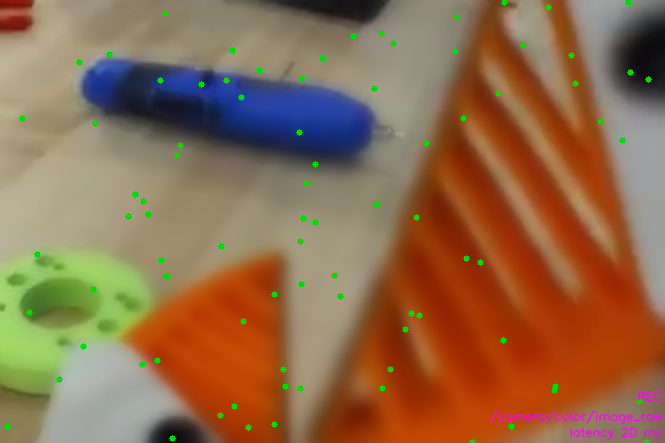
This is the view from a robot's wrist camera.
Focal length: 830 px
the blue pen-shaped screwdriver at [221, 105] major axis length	23.1 centimeters
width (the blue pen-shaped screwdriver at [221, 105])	4.4 centimeters
